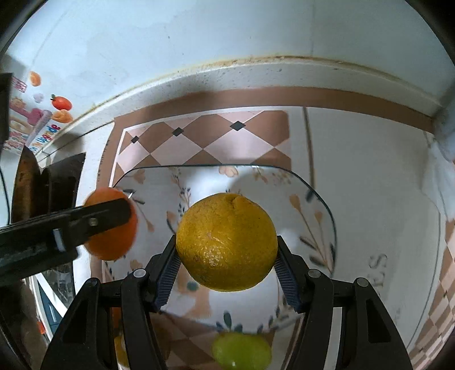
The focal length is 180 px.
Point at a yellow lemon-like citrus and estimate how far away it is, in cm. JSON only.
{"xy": [225, 242], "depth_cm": 7.9}
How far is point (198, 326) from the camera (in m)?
0.164
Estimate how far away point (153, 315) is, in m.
0.180
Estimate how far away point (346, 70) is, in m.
0.135
